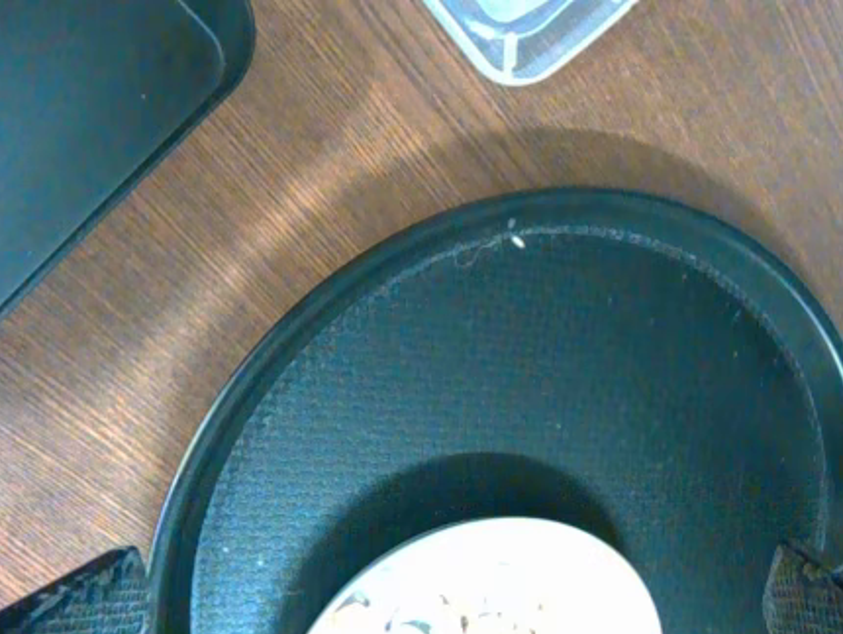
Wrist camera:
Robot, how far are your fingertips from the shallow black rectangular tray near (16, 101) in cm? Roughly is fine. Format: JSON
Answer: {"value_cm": 22}
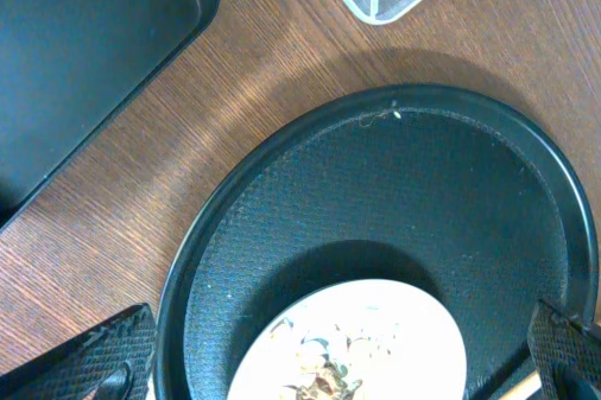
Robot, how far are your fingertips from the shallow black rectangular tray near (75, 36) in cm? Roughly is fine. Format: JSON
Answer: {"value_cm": 22}
